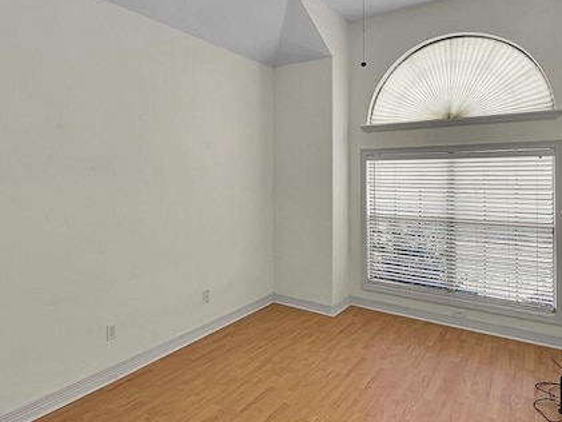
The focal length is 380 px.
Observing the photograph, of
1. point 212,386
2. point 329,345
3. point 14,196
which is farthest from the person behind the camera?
point 329,345

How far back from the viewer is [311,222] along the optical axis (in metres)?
4.15

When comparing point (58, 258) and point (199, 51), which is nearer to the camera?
point (58, 258)

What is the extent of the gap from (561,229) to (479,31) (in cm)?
195

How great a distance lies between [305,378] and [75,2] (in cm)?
309

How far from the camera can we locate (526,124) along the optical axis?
3.22 metres

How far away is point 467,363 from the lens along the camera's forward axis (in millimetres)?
2995

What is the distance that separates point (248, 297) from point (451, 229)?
7.35ft

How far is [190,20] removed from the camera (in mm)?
3184

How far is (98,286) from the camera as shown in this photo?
2780mm

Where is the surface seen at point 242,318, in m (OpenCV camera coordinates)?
(-0.39, 1.12, 4.04)

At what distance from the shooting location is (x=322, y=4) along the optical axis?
3752 mm

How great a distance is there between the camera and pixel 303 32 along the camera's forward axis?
3.72 m

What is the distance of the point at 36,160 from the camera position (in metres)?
2.41

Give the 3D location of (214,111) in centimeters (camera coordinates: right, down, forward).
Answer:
(-64, -97, 365)

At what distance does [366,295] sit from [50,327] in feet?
9.84

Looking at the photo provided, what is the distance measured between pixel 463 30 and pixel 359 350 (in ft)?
10.4

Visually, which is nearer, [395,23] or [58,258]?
[58,258]

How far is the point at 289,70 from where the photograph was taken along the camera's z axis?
4.21 meters

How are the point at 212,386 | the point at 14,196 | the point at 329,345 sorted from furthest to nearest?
the point at 329,345, the point at 212,386, the point at 14,196

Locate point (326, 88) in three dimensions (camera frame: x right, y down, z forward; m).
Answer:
(0.49, -1.31, 3.94)

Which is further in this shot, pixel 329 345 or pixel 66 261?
pixel 329 345

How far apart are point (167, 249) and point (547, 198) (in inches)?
131
